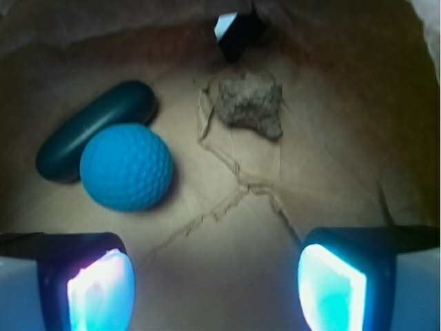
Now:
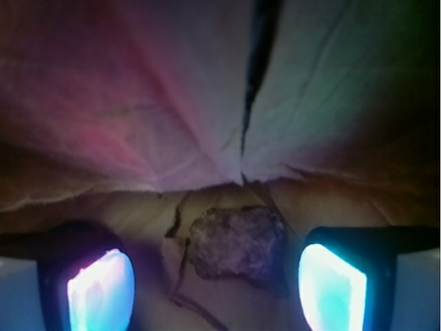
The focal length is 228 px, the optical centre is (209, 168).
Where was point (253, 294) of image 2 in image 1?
[258, 144]
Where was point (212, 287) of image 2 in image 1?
[229, 137]
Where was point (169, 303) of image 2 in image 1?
[198, 145]
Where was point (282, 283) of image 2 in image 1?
[278, 139]
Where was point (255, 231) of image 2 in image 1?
[262, 81]
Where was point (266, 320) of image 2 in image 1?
[266, 161]
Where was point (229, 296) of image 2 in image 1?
[240, 143]
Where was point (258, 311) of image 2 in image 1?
[260, 155]
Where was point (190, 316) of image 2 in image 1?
[213, 154]
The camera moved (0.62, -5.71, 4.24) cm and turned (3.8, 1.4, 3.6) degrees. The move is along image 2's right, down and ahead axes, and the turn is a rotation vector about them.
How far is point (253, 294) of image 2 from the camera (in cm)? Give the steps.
Match in image 1: (258, 144)
Lens distortion: small
Corrected for the turn = (258, 144) rotated by (-3.8, -1.4, -3.6) degrees = (251, 156)
Parallax in y = 156 - 294 = -138 px
Pixels from centre = 156 - 168 = -12 px
Depth = (focal length · move down - pixels from centre · move ahead) / parallax = (228 · (-5.71) - (-12) · 4.24) / (-138) = (-1301.88 - (-50.88)) / (-138) = -1251 / (-138) = 9.1 cm
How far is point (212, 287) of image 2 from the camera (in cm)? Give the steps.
Match in image 1: (229, 137)
Lens distortion: small
Corrected for the turn = (229, 137) rotated by (-3.8, -1.4, -3.6) degrees = (222, 151)
Parallax in y = 151 - 287 = -136 px
Pixels from centre = 151 - 168 = -17 px
Depth = (focal length · move down - pixels from centre · move ahead) / parallax = (228 · (-5.71) - (-17) · 4.24) / (-136) = (-1301.88 - (-72.08)) / (-136) = -1229.8 / (-136) = 9.0 cm
